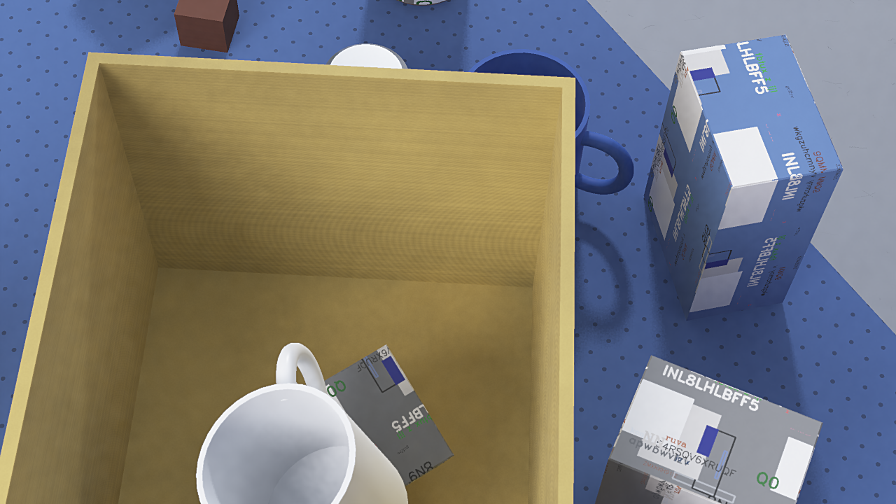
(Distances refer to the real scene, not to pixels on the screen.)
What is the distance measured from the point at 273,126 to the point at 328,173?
0.053 m

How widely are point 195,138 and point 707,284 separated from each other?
32.8cm

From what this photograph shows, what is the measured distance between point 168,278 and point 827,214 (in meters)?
1.185

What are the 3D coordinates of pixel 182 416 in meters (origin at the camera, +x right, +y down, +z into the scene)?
(-0.165, 0.102, 0.916)

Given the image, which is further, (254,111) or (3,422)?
(3,422)

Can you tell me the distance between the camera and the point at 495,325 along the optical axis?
953 millimetres

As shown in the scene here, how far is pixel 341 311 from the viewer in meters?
0.956

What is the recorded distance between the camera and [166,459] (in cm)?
90.1

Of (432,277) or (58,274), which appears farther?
(432,277)

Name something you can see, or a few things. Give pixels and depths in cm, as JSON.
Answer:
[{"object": "mug", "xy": [293, 447], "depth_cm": 78.1}]

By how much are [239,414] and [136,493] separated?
19.1 centimetres

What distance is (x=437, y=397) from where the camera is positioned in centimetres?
92.7

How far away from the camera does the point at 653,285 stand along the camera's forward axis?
97.5 cm

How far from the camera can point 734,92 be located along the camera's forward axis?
33.84 inches

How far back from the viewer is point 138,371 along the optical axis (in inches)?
36.43

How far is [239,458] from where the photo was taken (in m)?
0.750

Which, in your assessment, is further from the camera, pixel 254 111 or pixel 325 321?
pixel 325 321

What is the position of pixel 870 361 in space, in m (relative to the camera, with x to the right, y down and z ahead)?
(0.272, 0.071, 0.950)
